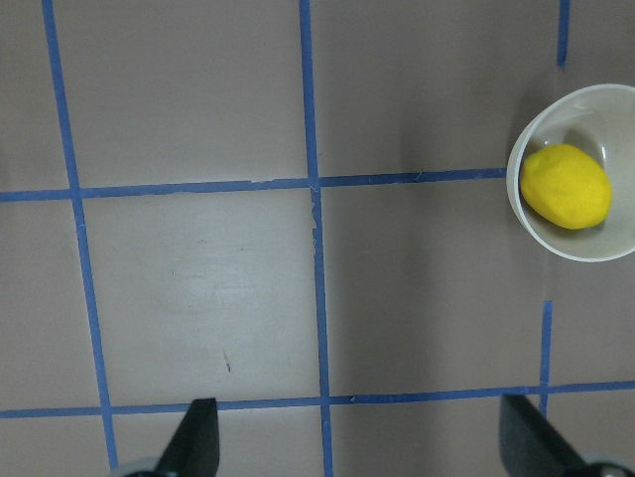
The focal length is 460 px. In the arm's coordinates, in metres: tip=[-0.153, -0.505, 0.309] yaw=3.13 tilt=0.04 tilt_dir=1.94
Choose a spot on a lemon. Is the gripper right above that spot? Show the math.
Lemon: at (566, 186)
Going straight down, the gripper lands at: (330, 250)
Error right in the picture ≈ 0.206 m
Error up in the picture ≈ 0.063 m
Picture right, in the arm's axes = (cos(yaw), sin(yaw)) = (cos(3.13), sin(3.13)) = (-1.000, 0.012)
Picture up, in the arm's axes = (-sin(yaw), cos(yaw)) = (-0.012, -1.000)
Move = error right · picture right + error up · picture up = 0.206 · (-1.000, 0.012) + 0.063 · (-0.012, -1.000) = (-0.207, -0.061) m
Target = tip + move = (-0.153, -0.505) + (-0.207, -0.061) = (-0.360, -0.566) m
Distance to move = √((-0.207)² + (-0.061)²) = 0.216 m
Lined up (within 0.02 m)? 0.216 ≥ 0.02, so no
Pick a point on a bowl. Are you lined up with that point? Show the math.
Bowl: at (591, 119)
Going straight down, the gripper lands at: (330, 250)
Error right in the picture ≈ 0.255 m
Error up in the picture ≈ 0.125 m
Picture right, in the arm's axes = (cos(yaw), sin(yaw)) = (cos(3.13), sin(3.13)) = (-1.000, 0.012)
Picture up, in the arm's axes = (-sin(yaw), cos(yaw)) = (-0.012, -1.000)
Move = error right · picture right + error up · picture up = 0.255 · (-1.000, 0.012) + 0.125 · (-0.012, -1.000) = (-0.257, -0.122) m
Target = tip + move = (-0.153, -0.505) + (-0.257, -0.122) = (-0.410, -0.627) m
Distance to move = √((-0.257)² + (-0.122)²) = 0.284 m
Lined up (within 0.02 m)? 0.284 ≥ 0.02, so no
